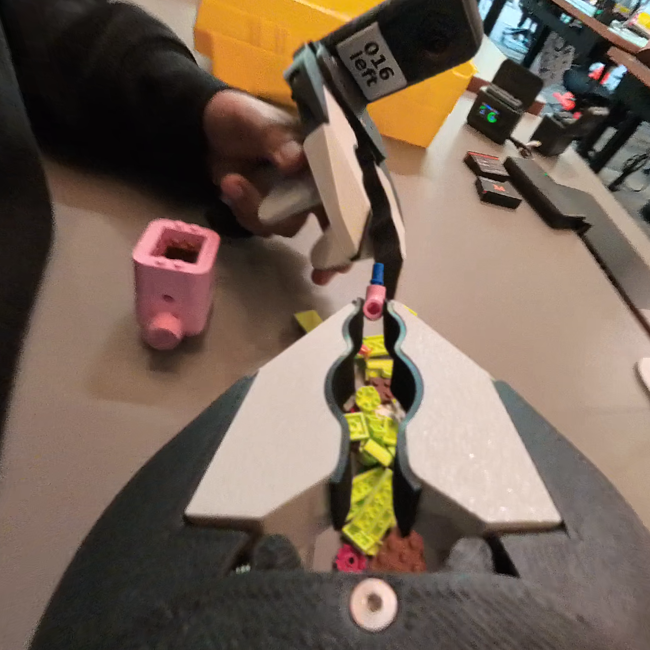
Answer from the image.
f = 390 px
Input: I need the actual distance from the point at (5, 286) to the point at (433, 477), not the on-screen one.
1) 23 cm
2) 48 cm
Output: 1)
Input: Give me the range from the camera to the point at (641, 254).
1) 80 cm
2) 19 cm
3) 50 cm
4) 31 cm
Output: 3)
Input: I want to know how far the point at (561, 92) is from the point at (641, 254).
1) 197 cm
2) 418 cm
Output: 2)
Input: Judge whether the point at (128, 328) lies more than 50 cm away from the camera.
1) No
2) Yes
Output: 1)
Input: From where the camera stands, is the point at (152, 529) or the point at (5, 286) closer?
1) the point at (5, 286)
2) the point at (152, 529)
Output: 2)
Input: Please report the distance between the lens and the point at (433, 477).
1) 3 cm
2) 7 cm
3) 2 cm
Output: 2)
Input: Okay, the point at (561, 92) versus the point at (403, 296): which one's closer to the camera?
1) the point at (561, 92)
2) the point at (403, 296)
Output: 2)
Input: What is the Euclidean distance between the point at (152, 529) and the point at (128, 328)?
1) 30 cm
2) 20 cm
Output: 2)
